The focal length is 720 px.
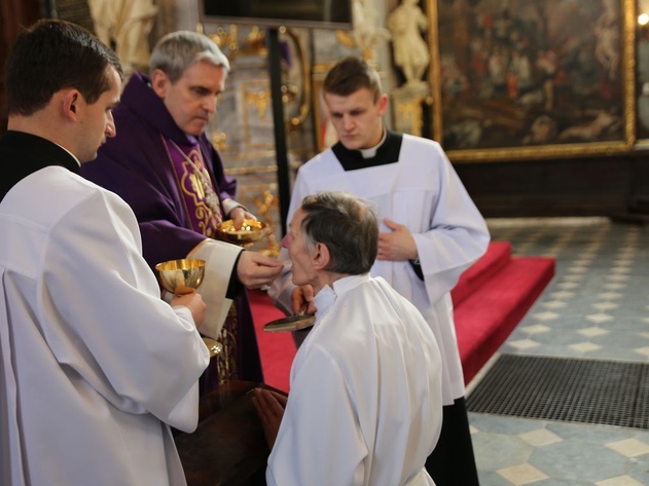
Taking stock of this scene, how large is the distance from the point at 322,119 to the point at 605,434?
615 cm

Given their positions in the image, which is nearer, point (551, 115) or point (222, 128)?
point (222, 128)

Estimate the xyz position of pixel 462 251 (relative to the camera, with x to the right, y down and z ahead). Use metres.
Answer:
(0.57, 0.03, 2.96)

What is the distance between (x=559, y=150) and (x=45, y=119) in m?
12.7

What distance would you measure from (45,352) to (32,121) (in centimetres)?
55

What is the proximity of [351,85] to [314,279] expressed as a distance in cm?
101

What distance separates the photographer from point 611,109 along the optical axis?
12.9 meters

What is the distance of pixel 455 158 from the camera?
1429cm

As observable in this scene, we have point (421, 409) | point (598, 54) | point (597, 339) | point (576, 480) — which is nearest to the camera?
point (421, 409)

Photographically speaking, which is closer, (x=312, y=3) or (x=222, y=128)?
(x=312, y=3)

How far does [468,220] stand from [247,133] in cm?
470

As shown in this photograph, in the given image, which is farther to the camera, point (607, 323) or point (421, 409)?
point (607, 323)

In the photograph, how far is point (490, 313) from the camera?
6166 millimetres

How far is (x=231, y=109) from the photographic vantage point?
7410mm

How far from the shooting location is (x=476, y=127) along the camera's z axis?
14.0 metres

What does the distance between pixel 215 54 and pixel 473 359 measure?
332 centimetres

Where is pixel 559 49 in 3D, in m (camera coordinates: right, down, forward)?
(4.29, -3.54, 13.19)

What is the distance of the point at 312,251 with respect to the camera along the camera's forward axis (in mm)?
2094

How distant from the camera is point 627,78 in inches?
498

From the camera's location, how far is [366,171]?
3079 millimetres

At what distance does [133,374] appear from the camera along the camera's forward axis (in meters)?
1.59

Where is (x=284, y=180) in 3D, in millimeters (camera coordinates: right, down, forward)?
(-240, -375, 4302)

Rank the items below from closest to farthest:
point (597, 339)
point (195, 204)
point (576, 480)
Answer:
point (195, 204), point (576, 480), point (597, 339)
